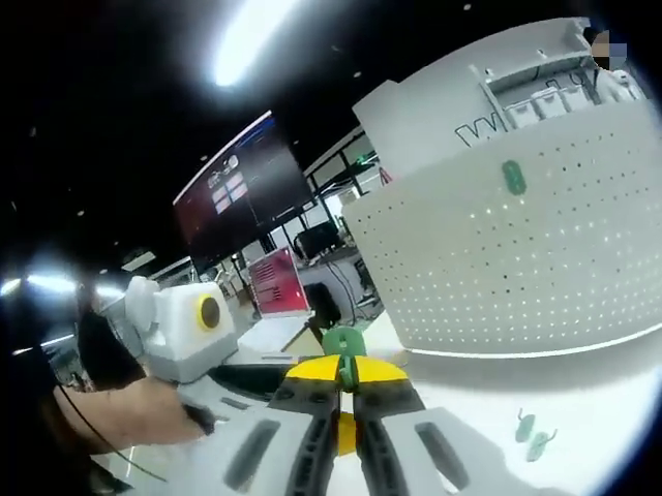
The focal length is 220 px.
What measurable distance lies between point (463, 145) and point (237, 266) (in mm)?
4332

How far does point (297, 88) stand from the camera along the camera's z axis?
1943mm

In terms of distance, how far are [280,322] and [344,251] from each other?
2.049 metres

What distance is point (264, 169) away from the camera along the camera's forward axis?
23.69 inches

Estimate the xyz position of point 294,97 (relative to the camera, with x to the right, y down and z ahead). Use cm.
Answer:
(-59.7, -188.9, 209.9)

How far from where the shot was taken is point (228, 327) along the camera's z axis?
0.148 m

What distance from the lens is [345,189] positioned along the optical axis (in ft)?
14.253

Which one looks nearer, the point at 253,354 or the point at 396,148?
the point at 253,354

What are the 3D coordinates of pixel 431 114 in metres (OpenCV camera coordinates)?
(1.085, -1.726, 2.137)

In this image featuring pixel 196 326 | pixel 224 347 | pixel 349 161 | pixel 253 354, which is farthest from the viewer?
pixel 349 161

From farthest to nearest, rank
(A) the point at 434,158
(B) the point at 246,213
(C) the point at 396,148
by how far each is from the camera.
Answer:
(C) the point at 396,148 → (A) the point at 434,158 → (B) the point at 246,213

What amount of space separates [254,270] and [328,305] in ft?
6.292

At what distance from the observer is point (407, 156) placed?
2532 millimetres

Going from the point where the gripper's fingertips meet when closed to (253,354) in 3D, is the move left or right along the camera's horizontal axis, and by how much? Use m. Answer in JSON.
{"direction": "left", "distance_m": 0.090}

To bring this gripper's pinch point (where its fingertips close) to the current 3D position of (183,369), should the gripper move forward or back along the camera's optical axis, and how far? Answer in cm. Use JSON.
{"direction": "back", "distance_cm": 3.2}

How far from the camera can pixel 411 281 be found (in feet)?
1.290

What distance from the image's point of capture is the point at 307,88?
2.008 meters

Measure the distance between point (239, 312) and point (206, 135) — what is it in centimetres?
355.9

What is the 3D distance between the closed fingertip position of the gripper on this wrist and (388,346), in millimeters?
475

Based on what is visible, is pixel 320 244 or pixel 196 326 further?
pixel 320 244

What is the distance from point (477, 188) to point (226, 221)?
28.73 inches

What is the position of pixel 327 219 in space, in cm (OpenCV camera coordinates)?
(-37.3, -78.5, 495.0)

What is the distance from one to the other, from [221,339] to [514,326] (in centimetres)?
40.6

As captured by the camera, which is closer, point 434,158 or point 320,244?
point 434,158

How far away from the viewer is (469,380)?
1.002ft

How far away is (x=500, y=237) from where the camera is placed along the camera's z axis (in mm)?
248

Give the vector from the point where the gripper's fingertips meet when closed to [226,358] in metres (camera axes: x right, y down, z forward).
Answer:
(-0.106, 0.028, 0.015)
